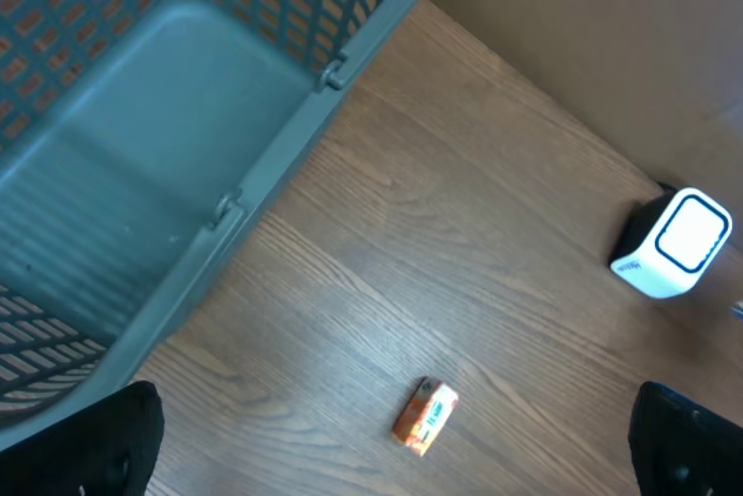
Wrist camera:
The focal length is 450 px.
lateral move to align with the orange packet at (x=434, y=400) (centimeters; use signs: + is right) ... +5
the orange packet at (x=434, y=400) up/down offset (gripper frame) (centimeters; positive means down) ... +28
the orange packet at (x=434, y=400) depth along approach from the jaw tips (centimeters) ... 28
